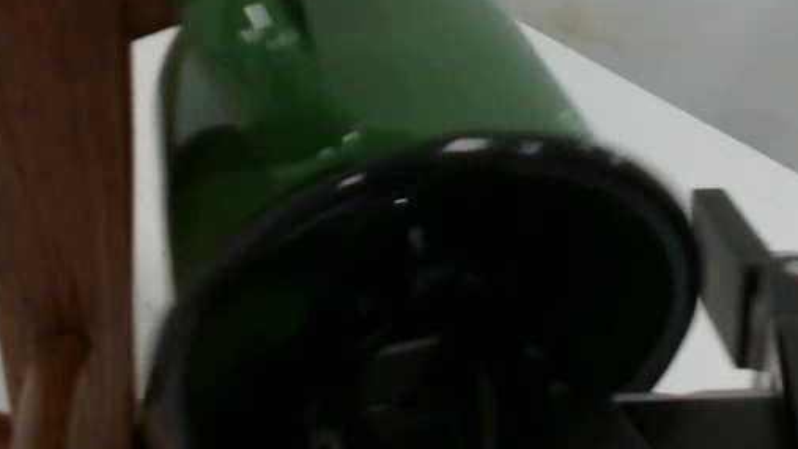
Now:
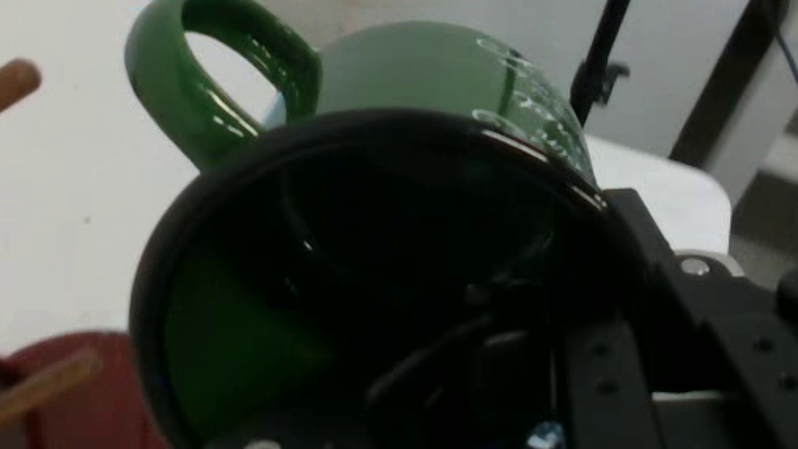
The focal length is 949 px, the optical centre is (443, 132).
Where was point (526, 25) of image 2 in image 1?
[766, 94]
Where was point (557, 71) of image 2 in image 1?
[788, 154]
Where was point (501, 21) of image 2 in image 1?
[737, 83]
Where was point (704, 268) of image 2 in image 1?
on the gripper
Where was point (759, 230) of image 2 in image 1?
out of view
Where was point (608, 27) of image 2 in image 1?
out of view
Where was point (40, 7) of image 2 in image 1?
out of view
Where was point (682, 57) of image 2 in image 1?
out of view
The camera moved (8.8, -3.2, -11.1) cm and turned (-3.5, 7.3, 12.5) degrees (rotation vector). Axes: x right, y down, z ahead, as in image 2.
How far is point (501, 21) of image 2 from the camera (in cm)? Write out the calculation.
Same point in image 1: (737, 83)
Lens distortion: small
Corrected for the turn = (737, 83) rotated by (3.5, -7.3, -12.5) degrees = (588, -21)
Disparity in x = 588 - 501 = 87 px
Pixels from centre = 588 - 443 = 145 px
Depth = (focal length * move right - pixels from centre * move ahead) / disparity = (949 * 8.8 - 145 * (-11.1)) / 87 = (8351.2 - (-1609.5)) / 87 = 9960.7 / 87 = 114.5 cm
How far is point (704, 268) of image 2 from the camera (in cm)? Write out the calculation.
Same point in image 1: it moves with the camera, so can't triangulate
Depth ~ 15.2 cm
